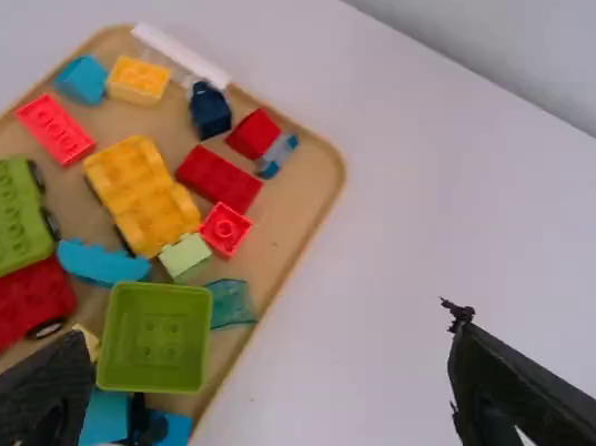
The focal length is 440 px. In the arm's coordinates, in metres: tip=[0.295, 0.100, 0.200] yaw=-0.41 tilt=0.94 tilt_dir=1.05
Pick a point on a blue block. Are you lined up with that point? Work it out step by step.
Blue block: at (82, 79)
Where the gripper would land if it went straight down: (219, 395)
Error right in the picture ≈ -0.126 m
Error up in the picture ≈ 0.238 m
Picture right, in the arm's axes = (cos(yaw), sin(yaw)) = (cos(-0.41), sin(-0.41)) = (0.917, -0.399)
Picture up, in the arm's axes = (-sin(yaw), cos(yaw)) = (0.399, 0.917)
Move = error right × picture right + error up × picture up = -0.126 × (0.917, -0.399) + 0.238 × (0.399, 0.917) = (-0.021, 0.269) m
New position = tip + move = (0.295, 0.100) + (-0.021, 0.269) = (0.274, 0.369) m
Distance to move = √((-0.021)² + 0.269²) = 0.270 m
Lined up (within 0.02 m)? 0.270 ≥ 0.02, so no
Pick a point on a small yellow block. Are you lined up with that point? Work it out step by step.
Small yellow block: at (137, 81)
Where the gripper would land if it went straight down: (219, 395)
Error right in the picture ≈ -0.083 m
Error up in the picture ≈ 0.244 m
Picture right, in the arm's axes = (cos(yaw), sin(yaw)) = (cos(-0.41), sin(-0.41)) = (0.917, -0.399)
Picture up, in the arm's axes = (-sin(yaw), cos(yaw)) = (0.399, 0.917)
Move = error right × picture right + error up × picture up = -0.083 × (0.917, -0.399) + 0.244 × (0.399, 0.917) = (0.021, 0.257) m
New position = tip + move = (0.295, 0.100) + (0.021, 0.257) = (0.316, 0.357) m
Distance to move = √(0.021² + 0.257²) = 0.258 m
Lined up (within 0.02 m)? 0.258 ≥ 0.02, so no
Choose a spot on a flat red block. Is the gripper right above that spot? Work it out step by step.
Flat red block: at (220, 176)
Where the gripper would land if it went straight down: (219, 395)
Error right in the picture ≈ -0.008 m
Error up in the picture ≈ 0.159 m
Picture right, in the arm's axes = (cos(yaw), sin(yaw)) = (cos(-0.41), sin(-0.41)) = (0.917, -0.399)
Picture up, in the arm's axes = (-sin(yaw), cos(yaw)) = (0.399, 0.917)
Move = error right × picture right + error up × picture up = -0.008 × (0.917, -0.399) + 0.159 × (0.399, 0.917) = (0.056, 0.149) m
New position = tip + move = (0.295, 0.100) + (0.056, 0.149) = (0.351, 0.249) m
Distance to move = √(0.056² + 0.149²) = 0.159 m
Lined up (within 0.02 m)? 0.159 ≥ 0.02, so no
